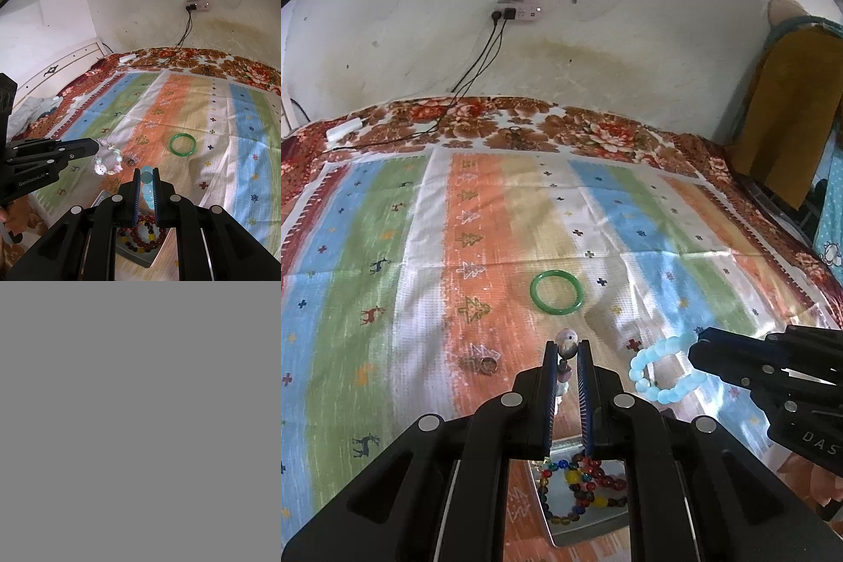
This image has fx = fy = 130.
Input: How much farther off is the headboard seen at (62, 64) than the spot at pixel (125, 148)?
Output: Something like 45.3 centimeters.
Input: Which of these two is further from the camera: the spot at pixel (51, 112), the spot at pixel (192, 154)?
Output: The spot at pixel (51, 112) lies farther out.
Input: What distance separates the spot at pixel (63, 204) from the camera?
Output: About 28.0 centimeters from the camera.
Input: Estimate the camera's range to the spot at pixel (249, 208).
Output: Around 19.0 centimeters.
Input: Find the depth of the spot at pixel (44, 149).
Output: Depth: 13.8 centimeters.
